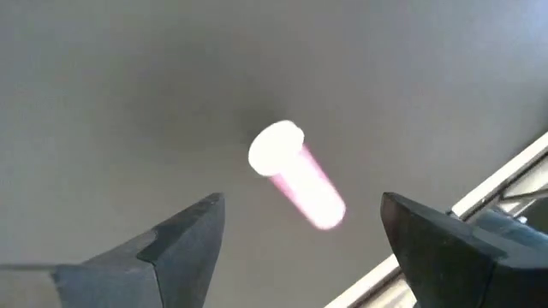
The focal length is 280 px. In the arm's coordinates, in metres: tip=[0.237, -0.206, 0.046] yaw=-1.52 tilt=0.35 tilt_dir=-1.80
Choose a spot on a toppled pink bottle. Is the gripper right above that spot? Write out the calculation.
Toppled pink bottle: pixel (296, 174)
Where the gripper would land: (276, 170)
Offset right in the picture ≈ 0.012 m
Offset up in the picture ≈ -0.007 m
Picture right, in the arm's axes = (cos(yaw), sin(yaw)) = (cos(-1.52), sin(-1.52)) = (0.051, -0.999)
Picture up, in the arm's axes = (-sin(yaw), cos(yaw)) = (0.999, 0.051)
Move = offset right · picture right + offset up · picture up = 0.012 · (0.051, -0.999) + (-0.007) · (0.999, 0.051) = (-0.006, -0.012) m
Goal = tip + move = (0.237, -0.206) + (-0.006, -0.012) = (0.231, -0.218) m
Length of the move = √((-0.006)² + (-0.012)²) = 0.013 m
Lined up (within 0.02 m)? 0.013 < 0.02, so yes
